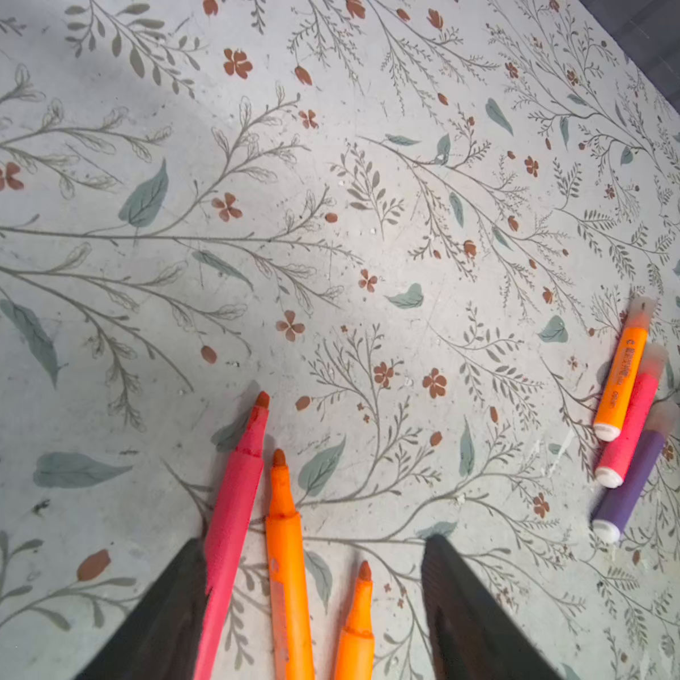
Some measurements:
Suppose the image is rotated so its right edge becomes the top edge. Would the translucent pen cap at (662,416) be below or above the orange pen at (292,638)?
=> above
If the hand sits mid-frame, which side of it, left or right, has less room to spare because of the pink pen at (224,542)?
=> left
From the viewpoint of someone standing in front of the camera but facing away from the lens, on which side, left or right, does the orange pen at (292,638) sit relative to the translucent pen cap at (662,416)?
=> left
